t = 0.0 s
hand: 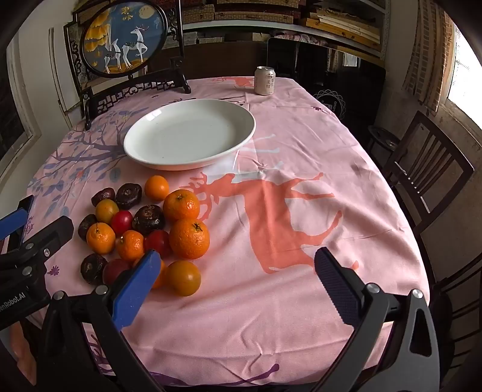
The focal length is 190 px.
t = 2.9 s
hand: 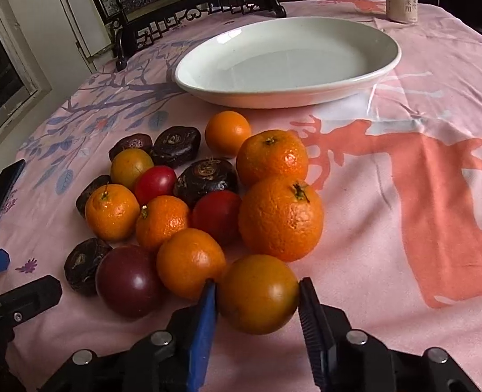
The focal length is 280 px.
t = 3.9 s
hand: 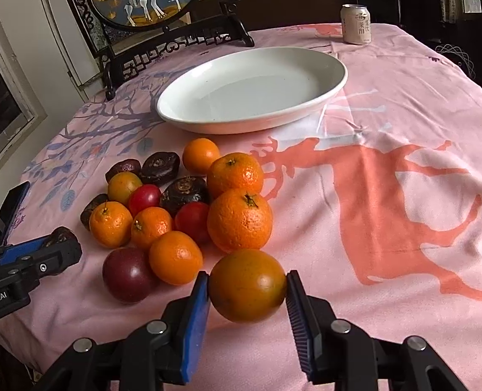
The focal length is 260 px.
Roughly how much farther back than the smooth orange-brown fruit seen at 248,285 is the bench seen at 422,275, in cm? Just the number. 2.7
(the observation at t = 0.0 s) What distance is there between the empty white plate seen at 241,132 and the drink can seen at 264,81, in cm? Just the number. 28.0
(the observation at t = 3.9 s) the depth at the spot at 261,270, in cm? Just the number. 10.5
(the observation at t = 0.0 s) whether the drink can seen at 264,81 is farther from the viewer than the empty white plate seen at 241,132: Yep
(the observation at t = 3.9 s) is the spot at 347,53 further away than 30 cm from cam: Yep
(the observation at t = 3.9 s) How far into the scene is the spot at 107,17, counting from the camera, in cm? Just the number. 47.1
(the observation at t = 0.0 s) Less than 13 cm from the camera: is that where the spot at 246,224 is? Nope
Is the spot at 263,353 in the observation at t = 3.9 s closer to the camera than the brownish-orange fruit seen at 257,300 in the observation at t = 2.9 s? Nope
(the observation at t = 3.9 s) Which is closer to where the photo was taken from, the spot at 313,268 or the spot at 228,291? spot at 228,291
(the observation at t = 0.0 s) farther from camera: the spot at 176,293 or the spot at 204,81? spot at 204,81
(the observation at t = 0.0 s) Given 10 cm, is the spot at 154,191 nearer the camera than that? Nope
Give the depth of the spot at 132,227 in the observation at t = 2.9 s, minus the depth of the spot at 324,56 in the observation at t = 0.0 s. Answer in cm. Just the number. -160.9
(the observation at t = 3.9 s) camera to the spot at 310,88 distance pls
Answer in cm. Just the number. 31.4
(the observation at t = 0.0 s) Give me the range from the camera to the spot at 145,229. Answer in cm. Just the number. 19.9
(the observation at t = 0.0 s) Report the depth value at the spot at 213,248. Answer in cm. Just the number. 20.3
